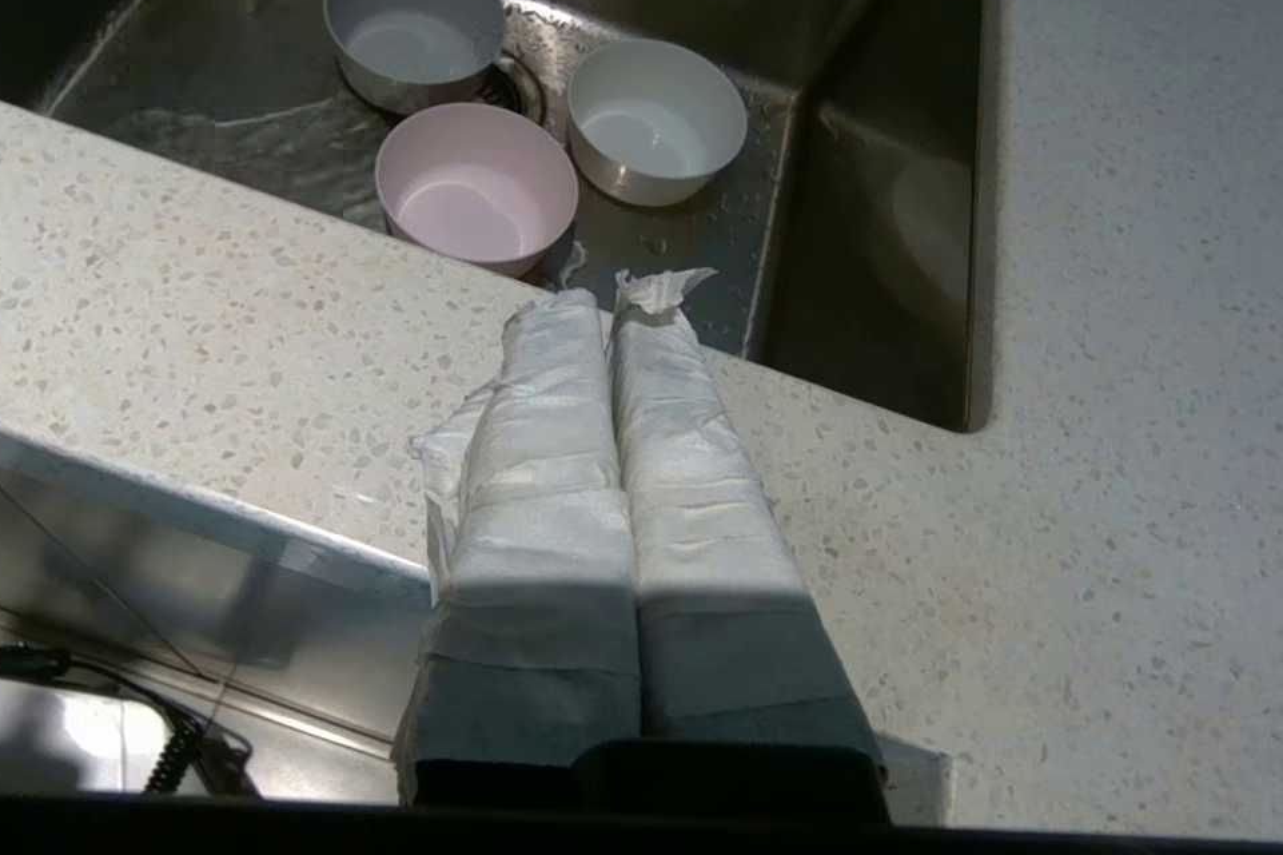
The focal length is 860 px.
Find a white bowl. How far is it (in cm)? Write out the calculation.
Position in the image: (653, 102)
Endpoints: (569, 122), (745, 122)
Apparent size = 745 - 569 = 176 px
True size ≈ 11.9 cm
Depth = focal length * true size / apparent size = 860 * 11.9 / 176 = 58.1 cm
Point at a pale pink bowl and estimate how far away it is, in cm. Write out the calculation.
Position in the image: (475, 171)
Endpoints: (381, 150), (573, 215)
Apparent size = sqrt((573 - 381)^2 + (215 - 150)^2) = 203 px
True size ≈ 12.5 cm
Depth = focal length * true size / apparent size = 860 * 12.5 / 203 = 53.0 cm
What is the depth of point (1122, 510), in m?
0.27
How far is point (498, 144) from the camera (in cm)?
55.2
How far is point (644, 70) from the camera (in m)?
0.61
